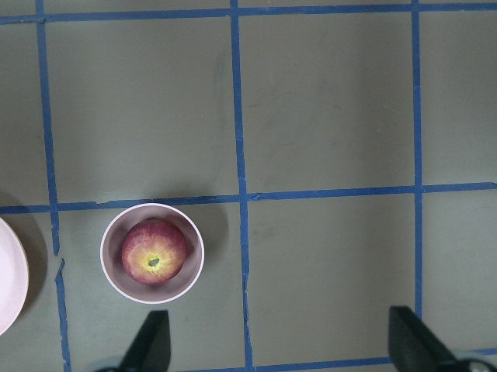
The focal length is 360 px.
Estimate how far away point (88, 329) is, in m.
0.481
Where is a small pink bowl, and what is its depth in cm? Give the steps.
Location: (144, 294)
Edge pixels: (100, 253), (203, 253)
Apparent size = 203 - 100 = 103 px
Physical size ≈ 12.1 cm
Distance from the camera = focal length × physical size / apparent size = 360 × 12.1 / 103 = 42.3 cm
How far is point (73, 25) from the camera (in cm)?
45.1
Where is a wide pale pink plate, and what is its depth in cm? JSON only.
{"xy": [14, 274], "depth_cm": 46.2}
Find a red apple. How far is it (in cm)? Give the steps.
Location: (154, 246)
Edge pixels: (154, 218), (154, 284)
Apparent size = 284 - 218 = 66 px
Physical size ≈ 7.8 cm
Distance from the camera = focal length × physical size / apparent size = 360 × 7.8 / 66 = 42.5 cm
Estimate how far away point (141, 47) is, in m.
0.458
